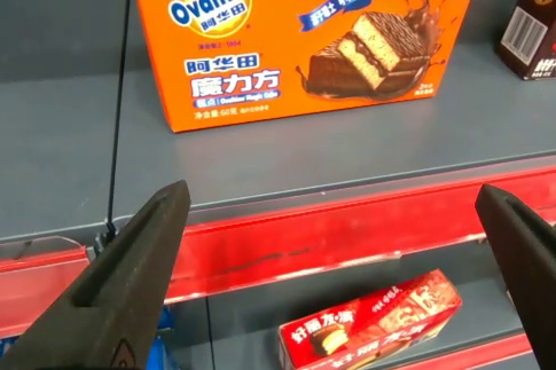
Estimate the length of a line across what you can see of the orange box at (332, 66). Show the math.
Actual size ≈ 17.7 cm
Endpoints: (153, 66), (445, 66)
Size in the image = 445 - 153 = 292 px
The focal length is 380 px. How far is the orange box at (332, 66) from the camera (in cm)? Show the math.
Distance = focal length · actual size / size in the image = 380 · 17.7 / 292 = 23.0 cm
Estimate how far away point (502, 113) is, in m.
0.26
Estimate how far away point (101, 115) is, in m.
0.23
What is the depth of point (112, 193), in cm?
19.8
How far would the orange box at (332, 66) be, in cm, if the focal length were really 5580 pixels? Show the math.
Distance = focal length · actual size / size in the image = 5580 · 17.7 / 292 = 338.2 cm
